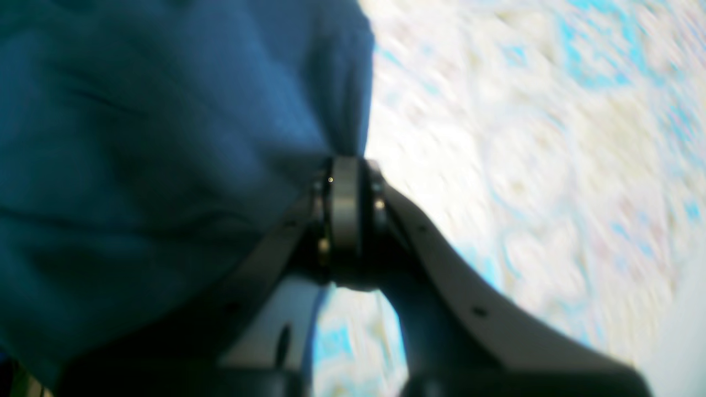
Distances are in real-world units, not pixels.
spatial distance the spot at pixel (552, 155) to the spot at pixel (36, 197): 338 mm
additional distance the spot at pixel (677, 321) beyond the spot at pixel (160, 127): 112 mm
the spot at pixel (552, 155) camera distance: 245 mm
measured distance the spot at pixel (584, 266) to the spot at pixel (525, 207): 77 mm
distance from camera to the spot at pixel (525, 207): 238 mm
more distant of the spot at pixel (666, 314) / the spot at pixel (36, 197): the spot at pixel (666, 314)
